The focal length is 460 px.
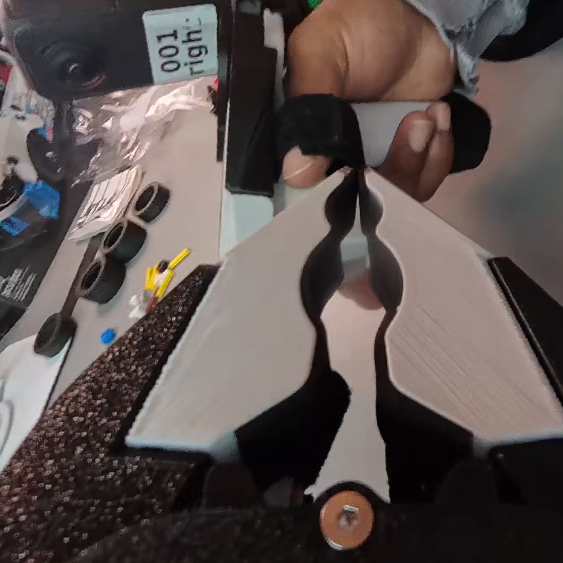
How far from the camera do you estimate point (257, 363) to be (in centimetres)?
7.9

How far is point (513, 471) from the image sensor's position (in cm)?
5.9

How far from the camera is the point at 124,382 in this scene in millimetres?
80

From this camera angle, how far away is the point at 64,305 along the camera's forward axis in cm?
56.8

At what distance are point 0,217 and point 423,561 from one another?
67.6cm

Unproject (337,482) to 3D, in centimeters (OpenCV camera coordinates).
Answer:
(3.0, 9.5, 23.7)

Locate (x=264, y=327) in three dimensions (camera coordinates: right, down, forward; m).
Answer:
(-0.002, 0.007, 0.085)

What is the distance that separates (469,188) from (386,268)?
0.573 feet

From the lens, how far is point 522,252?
209 mm

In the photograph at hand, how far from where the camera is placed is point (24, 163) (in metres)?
0.65

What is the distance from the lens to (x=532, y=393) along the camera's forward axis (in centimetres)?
6.7

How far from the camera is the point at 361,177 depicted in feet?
0.42

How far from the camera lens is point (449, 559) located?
0.05 m

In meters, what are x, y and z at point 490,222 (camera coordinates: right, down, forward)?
(0.112, -0.031, 0.228)
